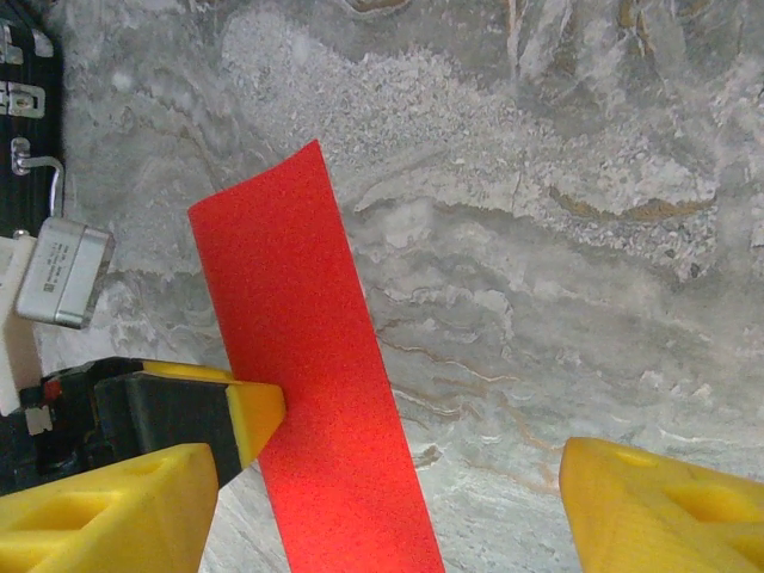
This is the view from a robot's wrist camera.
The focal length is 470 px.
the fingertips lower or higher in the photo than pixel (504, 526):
higher
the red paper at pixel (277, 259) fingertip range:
154 mm
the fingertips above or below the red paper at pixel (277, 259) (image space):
below
